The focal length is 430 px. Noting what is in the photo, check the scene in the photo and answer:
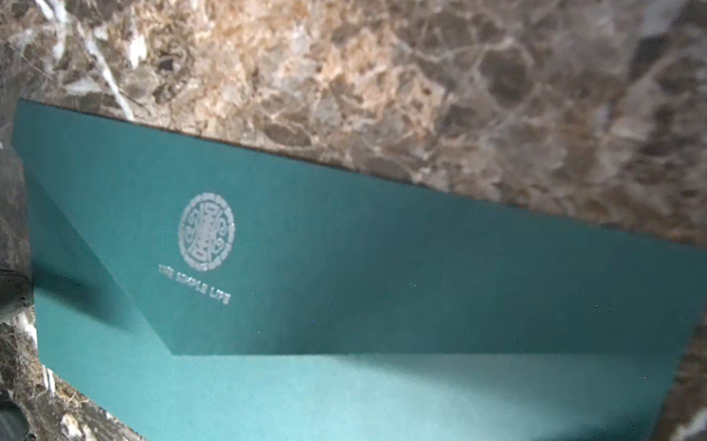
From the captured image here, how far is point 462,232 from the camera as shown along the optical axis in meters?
0.092

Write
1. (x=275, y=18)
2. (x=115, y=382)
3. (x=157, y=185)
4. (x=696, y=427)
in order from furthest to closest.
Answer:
(x=115, y=382) → (x=157, y=185) → (x=275, y=18) → (x=696, y=427)

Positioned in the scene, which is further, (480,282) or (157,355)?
(157,355)

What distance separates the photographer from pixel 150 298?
140 mm

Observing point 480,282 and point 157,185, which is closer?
point 480,282

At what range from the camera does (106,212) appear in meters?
0.148

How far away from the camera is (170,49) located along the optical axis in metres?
0.126

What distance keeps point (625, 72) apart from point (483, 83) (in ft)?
0.077

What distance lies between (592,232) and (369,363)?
0.183 feet

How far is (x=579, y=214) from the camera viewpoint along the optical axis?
0.272 ft

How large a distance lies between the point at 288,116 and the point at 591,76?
2.59 inches

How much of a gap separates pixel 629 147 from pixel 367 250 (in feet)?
0.177

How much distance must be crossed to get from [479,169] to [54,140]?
0.507 feet

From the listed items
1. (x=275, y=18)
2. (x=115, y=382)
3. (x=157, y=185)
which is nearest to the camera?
(x=275, y=18)

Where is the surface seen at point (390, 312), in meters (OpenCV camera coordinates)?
(0.009, 0.021, 0.100)

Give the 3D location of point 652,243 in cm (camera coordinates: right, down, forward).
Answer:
(5.3, 0.4, 7.8)

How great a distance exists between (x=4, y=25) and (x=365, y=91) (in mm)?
158

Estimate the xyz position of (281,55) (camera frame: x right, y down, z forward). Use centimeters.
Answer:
(-1.8, -3.8, 10.9)

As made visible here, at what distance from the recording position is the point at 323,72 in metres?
0.104

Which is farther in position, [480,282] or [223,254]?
[223,254]

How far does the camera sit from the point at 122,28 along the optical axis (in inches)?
5.30

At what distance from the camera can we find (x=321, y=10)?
4.04 inches

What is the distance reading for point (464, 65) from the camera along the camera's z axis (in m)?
0.089
